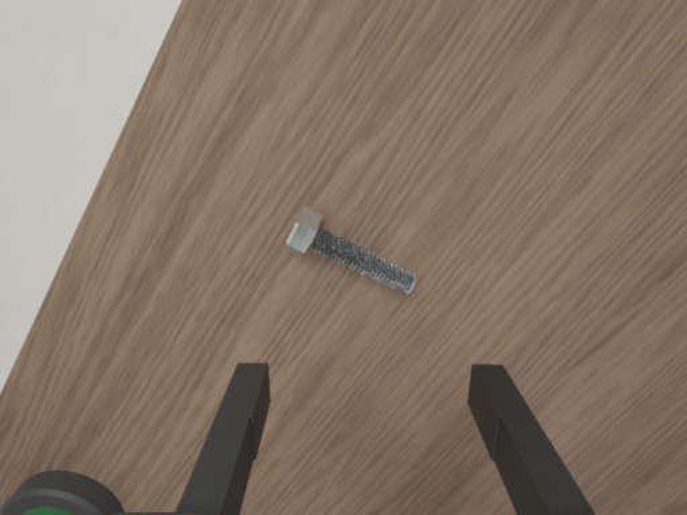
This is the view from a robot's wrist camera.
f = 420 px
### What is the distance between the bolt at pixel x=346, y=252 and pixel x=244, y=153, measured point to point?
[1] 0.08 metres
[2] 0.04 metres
[1] 0.08 metres

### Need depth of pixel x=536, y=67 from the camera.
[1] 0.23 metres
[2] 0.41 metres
[1] 0.23 metres

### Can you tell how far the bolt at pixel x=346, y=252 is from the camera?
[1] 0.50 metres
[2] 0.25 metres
[2] 0.25 metres

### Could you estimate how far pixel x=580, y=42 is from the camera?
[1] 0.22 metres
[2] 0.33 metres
[1] 0.22 metres

